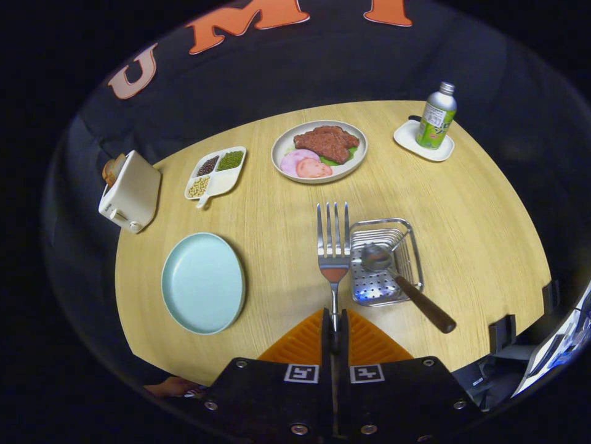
depth of pixel <376, 338> (inches): 3.4
depth of pixel <433, 354> (inches): 7.0
depth of pixel <279, 308> (inches): 11.1
depth of pixel <452, 267> (inches): 9.2
depth of pixel <301, 275> (inches): 11.7
depth of pixel <460, 263> (inches): 9.1
pixel <336, 99> distance from viewpoint (inches): 22.7
Euclidean pixel <452, 267>–pixel <460, 263> (inches): 0.7
